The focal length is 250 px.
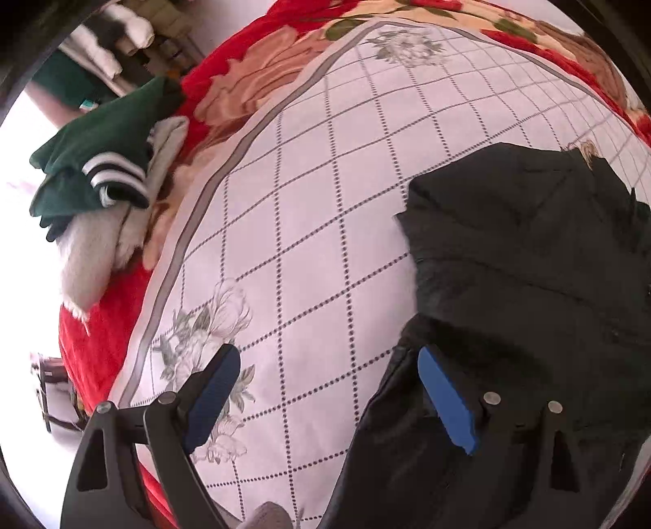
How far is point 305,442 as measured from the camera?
0.517ft

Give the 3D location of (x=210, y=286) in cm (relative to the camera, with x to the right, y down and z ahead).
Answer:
(-10.7, 1.1, 21.5)

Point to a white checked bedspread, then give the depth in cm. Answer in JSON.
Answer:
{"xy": [309, 228], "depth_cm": 20.4}

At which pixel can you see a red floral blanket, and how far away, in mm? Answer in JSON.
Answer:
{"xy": [260, 69], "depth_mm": 300}

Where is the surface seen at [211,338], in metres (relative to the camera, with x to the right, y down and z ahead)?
(-0.102, 0.057, 0.201)

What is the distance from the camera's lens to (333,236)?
196 mm

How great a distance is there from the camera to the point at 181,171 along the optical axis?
0.273 metres

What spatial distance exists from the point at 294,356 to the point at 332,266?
7.4 cm

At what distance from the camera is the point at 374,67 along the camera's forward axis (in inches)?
9.61

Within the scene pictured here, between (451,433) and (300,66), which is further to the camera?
(300,66)

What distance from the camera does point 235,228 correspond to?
0.737 ft

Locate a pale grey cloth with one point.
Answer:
[98, 252]

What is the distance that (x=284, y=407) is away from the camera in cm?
17.0

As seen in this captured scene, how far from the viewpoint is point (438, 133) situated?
7.75 inches

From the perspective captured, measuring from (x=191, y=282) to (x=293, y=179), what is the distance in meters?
0.141

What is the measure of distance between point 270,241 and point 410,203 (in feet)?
0.391

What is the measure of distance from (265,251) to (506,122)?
29.1cm

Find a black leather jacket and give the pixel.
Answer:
(529, 261)

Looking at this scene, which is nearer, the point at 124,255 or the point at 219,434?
the point at 219,434

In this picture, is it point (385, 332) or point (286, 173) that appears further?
point (286, 173)

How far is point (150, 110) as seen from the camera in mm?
237
